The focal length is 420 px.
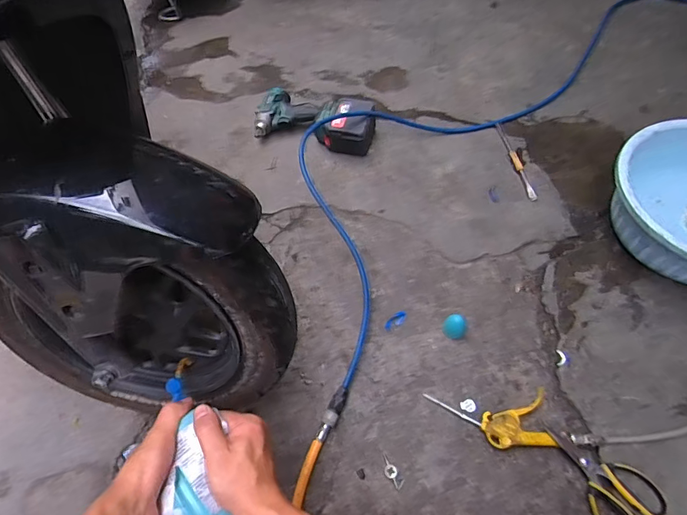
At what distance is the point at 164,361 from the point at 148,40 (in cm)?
119.8

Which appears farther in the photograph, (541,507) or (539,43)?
(539,43)

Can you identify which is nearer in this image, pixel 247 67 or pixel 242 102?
pixel 242 102

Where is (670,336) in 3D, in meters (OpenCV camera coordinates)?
(0.558, 0.135, 0.721)

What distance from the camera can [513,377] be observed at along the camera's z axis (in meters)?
0.726

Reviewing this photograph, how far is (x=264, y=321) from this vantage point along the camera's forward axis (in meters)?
0.478

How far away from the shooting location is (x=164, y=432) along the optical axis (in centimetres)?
44.5

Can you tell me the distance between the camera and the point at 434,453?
0.666 m

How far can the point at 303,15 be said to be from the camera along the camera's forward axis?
1.447 meters

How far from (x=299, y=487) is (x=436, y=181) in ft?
2.241

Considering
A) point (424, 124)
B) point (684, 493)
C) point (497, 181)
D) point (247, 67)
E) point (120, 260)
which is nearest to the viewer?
point (120, 260)

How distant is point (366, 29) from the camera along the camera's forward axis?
1385mm

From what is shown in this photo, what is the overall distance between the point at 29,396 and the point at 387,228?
721 millimetres

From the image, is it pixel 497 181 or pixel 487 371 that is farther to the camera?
pixel 497 181

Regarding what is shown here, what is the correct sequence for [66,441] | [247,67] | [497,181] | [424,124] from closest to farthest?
[66,441], [497,181], [424,124], [247,67]

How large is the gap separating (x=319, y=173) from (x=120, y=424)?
64.5cm

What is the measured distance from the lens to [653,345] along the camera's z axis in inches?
28.32

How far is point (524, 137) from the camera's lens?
1104mm

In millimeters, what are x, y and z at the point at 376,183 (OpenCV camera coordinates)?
(77, -174, 994)

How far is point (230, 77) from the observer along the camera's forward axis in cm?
124.1

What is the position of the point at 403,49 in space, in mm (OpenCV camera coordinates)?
(196, -675, 1371)

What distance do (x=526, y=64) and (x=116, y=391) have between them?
4.227 ft

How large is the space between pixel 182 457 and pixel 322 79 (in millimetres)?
1075
